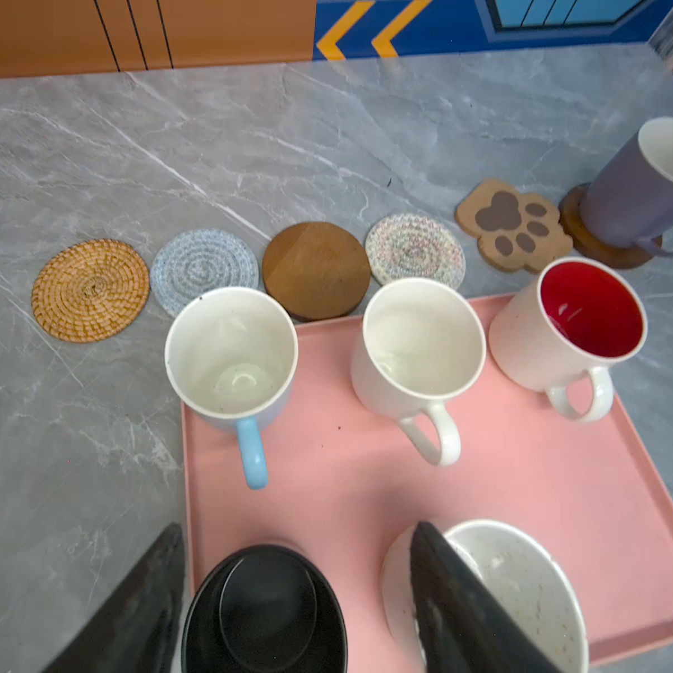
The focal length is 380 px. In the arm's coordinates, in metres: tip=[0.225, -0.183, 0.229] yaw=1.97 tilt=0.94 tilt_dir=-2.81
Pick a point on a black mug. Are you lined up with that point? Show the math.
Black mug: at (264, 606)
Going straight down, the gripper lands at: (272, 539)
Offset right in the picture ≈ -0.005 m
Offset up in the picture ≈ -0.039 m
Picture right, in the arm's axes = (cos(yaw), sin(yaw)) = (cos(1.97), sin(1.97)) = (-0.389, 0.921)
Picture up, in the arm's axes = (-sin(yaw), cos(yaw)) = (-0.921, -0.389)
Move = offset right × picture right + offset up × picture up = -0.005 × (-0.389, 0.921) + (-0.039) × (-0.921, -0.389) = (0.038, 0.011) m
Goal = tip + move = (0.225, -0.183) + (0.038, 0.011) = (0.263, -0.172) m
Length of the move = √(0.038² + 0.011²) = 0.040 m
Lined up (within 0.02 m)? 0.040 ≥ 0.02, so no
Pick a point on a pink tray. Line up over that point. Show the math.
Pink tray: at (532, 495)
Going straight down, the gripper lands at: (272, 539)
Offset right in the picture ≈ 0.212 m
Offset up in the picture ≈ 0.027 m
Picture right, in the arm's axes = (cos(yaw), sin(yaw)) = (cos(1.97), sin(1.97)) = (-0.389, 0.921)
Picture up, in the arm's axes = (-sin(yaw), cos(yaw)) = (-0.921, -0.389)
Move = offset right × picture right + offset up × picture up = 0.212 × (-0.389, 0.921) + 0.027 × (-0.921, -0.389) = (-0.107, 0.185) m
Goal = tip + move = (0.225, -0.183) + (-0.107, 0.185) = (0.118, 0.002) m
Length of the move = √((-0.107)² + 0.185²) = 0.214 m
Lined up before the move (within 0.02 m)? 0.214 ≥ 0.02, so no
